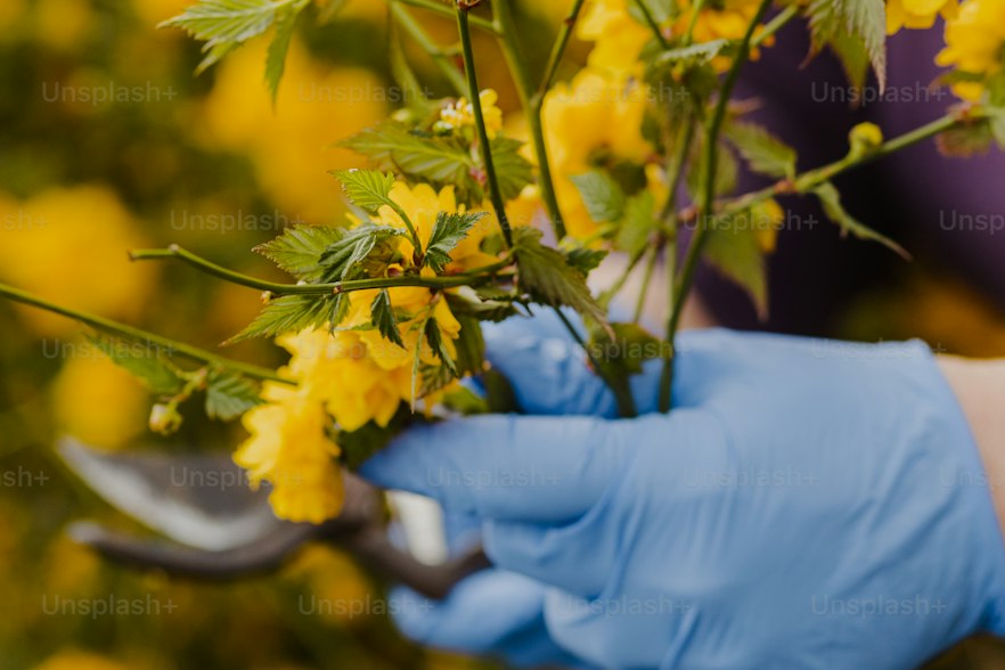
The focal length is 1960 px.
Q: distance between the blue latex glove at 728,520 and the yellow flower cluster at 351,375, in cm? 14.8cm
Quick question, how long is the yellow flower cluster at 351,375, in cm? 8.2cm
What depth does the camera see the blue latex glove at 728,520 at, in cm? 54.0cm
